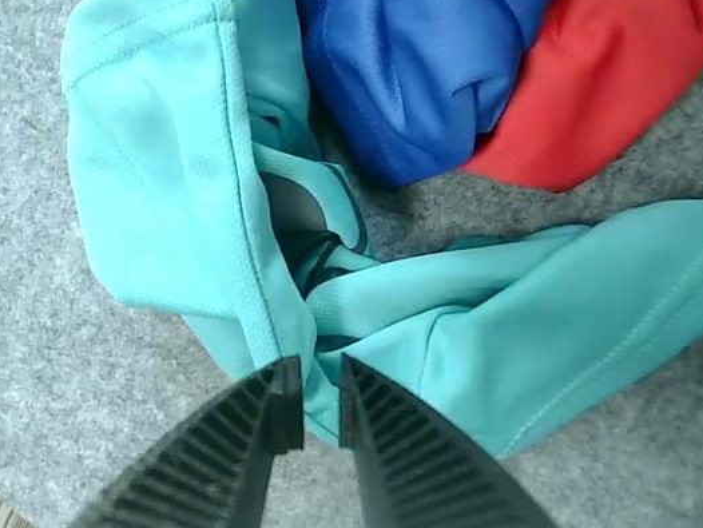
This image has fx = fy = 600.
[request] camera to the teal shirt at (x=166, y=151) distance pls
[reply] roughly 181 millimetres
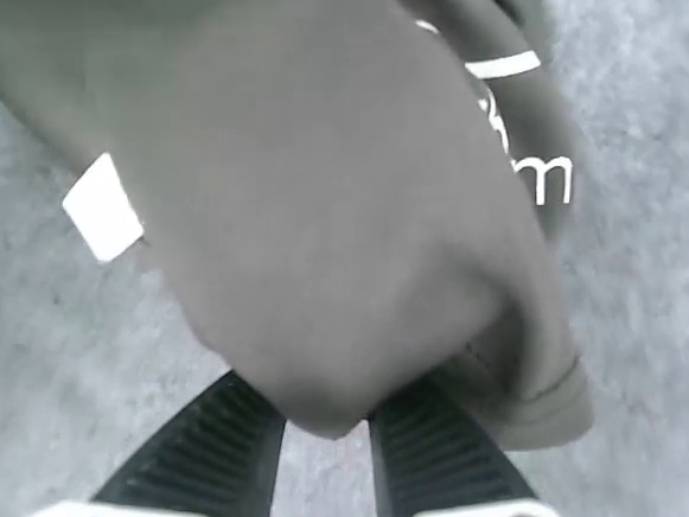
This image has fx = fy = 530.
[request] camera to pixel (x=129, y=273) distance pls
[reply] roughly 178 millimetres
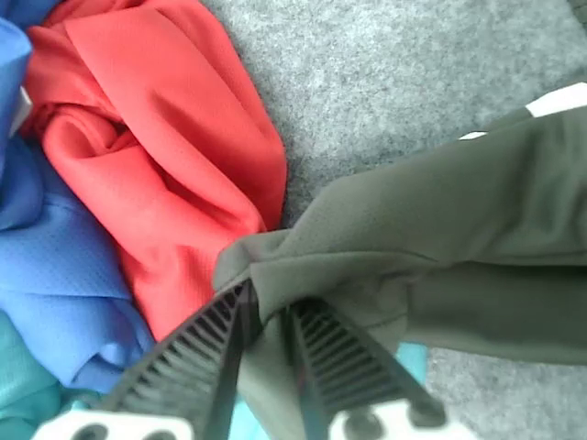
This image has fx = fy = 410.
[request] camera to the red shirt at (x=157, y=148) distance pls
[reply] roughly 122 millimetres
